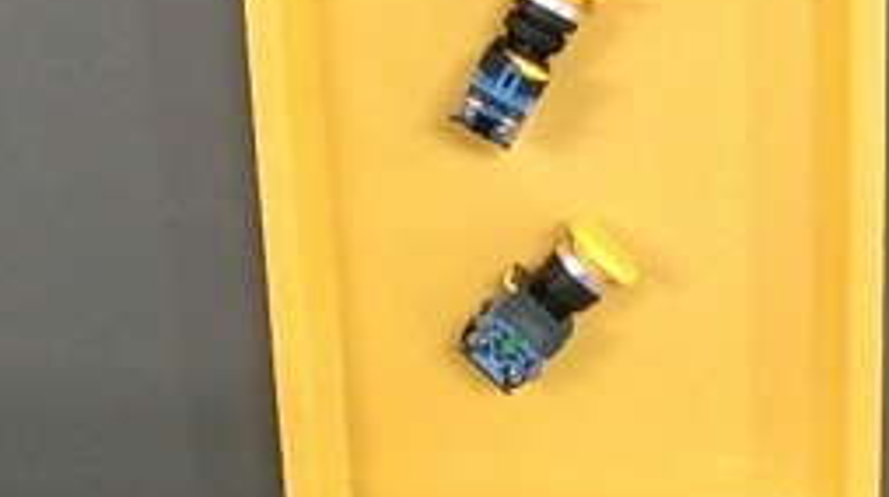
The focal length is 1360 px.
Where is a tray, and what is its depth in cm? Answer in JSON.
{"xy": [369, 89], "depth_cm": 59.5}
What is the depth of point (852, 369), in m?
0.59
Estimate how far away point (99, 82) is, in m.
0.60
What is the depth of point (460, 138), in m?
0.60
